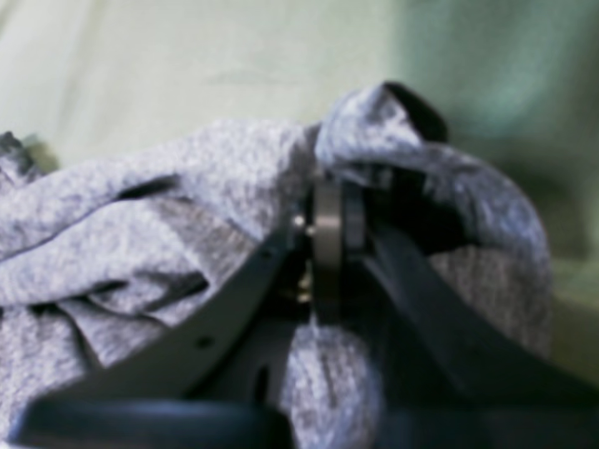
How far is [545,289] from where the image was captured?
0.08 metres

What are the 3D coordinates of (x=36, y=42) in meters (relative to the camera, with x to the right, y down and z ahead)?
(-0.173, -0.121, 0.244)

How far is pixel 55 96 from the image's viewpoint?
22.3cm

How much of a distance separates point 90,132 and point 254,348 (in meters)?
0.19

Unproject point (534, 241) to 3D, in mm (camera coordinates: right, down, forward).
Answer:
(59, 4, 79)

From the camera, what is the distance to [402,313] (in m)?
0.07

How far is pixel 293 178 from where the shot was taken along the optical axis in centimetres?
11.6

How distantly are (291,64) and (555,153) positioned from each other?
10.5 centimetres

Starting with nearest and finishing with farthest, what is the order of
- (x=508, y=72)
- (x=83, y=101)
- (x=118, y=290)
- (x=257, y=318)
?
(x=257, y=318) → (x=508, y=72) → (x=118, y=290) → (x=83, y=101)

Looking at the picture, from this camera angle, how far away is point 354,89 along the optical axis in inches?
5.18

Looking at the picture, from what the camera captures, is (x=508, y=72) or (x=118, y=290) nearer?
(x=508, y=72)

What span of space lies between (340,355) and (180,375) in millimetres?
60

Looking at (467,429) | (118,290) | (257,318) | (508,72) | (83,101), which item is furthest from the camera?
(83,101)

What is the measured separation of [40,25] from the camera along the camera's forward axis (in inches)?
9.55

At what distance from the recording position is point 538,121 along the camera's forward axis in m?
0.10

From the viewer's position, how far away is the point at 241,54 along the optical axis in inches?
6.23

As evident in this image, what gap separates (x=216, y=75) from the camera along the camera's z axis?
16.4cm

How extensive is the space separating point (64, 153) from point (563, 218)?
9.62 inches

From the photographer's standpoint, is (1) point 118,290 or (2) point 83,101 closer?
(1) point 118,290

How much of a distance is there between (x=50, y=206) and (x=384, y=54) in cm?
15.5

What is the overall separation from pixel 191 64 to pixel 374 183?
120 mm

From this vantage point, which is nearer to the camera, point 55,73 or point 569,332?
point 569,332

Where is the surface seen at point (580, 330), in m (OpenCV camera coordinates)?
(0.077, 0.029, 0.085)
